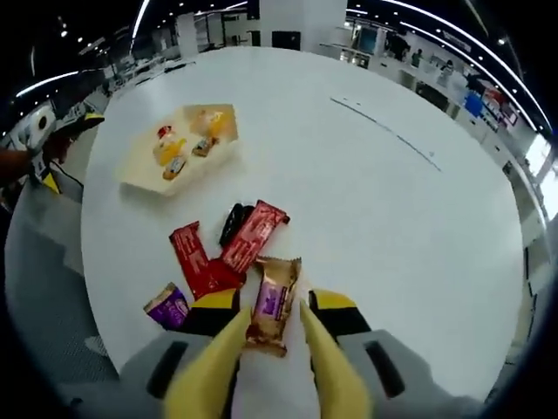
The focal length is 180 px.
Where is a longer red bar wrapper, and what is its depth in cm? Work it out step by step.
Pixel: (255, 234)
Edge pixels: (241, 226), (263, 245)
Apparent span = √((263 − 241)² + (245 − 226)²) = 29 px
Physical span ≈ 2.6 cm
Distance from the camera = focal length × physical span / apparent span = 180 × 2.6 / 29 = 16.1 cm
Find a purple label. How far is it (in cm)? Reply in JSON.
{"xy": [273, 301], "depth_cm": 12.9}
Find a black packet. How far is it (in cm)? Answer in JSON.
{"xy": [232, 223], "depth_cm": 17.4}
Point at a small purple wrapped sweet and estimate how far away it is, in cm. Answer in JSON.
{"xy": [167, 305], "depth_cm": 12.6}
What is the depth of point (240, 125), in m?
0.29
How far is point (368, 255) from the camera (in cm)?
16.4
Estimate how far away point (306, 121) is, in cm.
29.3
